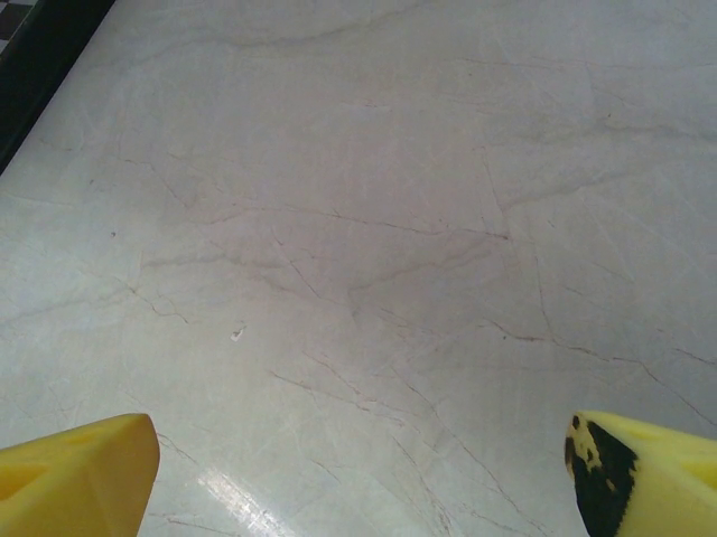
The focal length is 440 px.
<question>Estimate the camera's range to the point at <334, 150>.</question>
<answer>28.2 centimetres.</answer>
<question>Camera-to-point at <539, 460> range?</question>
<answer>19.1 centimetres.</answer>
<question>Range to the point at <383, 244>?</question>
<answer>24.9 centimetres.</answer>
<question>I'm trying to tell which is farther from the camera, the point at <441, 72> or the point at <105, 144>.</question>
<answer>The point at <105, 144>.</answer>
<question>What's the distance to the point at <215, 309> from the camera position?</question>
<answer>26.8 centimetres.</answer>
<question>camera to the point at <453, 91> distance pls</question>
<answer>27.0 centimetres.</answer>
